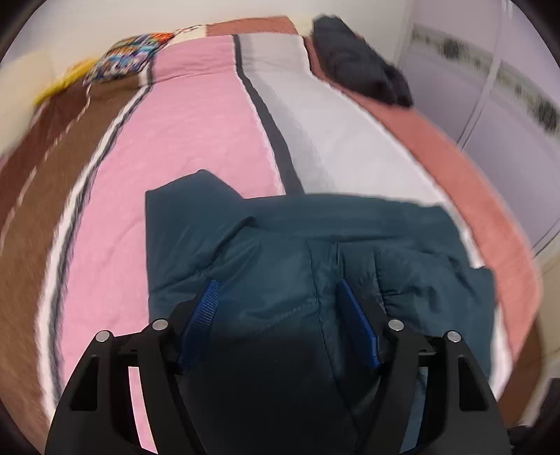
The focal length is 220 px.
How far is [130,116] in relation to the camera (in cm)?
43.8

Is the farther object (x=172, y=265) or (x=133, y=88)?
(x=133, y=88)

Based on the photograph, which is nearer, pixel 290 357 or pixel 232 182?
pixel 290 357

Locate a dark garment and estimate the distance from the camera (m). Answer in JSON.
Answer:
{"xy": [360, 73], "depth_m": 0.589}

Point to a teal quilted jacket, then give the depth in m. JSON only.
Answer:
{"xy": [280, 252], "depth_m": 0.151}

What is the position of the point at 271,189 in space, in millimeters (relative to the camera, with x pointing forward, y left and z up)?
(303, 8, 57)

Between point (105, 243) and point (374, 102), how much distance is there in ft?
2.774

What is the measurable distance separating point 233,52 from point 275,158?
0.760 metres

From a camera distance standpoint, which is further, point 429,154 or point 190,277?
point 429,154

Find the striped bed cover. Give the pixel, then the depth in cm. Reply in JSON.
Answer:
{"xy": [196, 115], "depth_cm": 42.5}

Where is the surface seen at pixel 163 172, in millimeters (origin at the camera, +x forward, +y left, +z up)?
(306, 183, 92)

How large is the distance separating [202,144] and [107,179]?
7.43 inches

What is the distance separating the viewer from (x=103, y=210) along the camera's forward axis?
10.06 inches

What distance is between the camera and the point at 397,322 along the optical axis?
7.1 centimetres

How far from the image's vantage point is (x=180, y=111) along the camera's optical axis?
440 mm

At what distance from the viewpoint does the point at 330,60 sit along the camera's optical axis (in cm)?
69.2

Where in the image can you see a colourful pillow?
(129,59)

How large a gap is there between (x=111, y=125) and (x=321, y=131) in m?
0.550

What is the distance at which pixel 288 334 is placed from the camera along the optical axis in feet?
0.396

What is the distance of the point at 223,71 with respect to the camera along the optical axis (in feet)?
2.275

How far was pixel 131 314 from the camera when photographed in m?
0.178
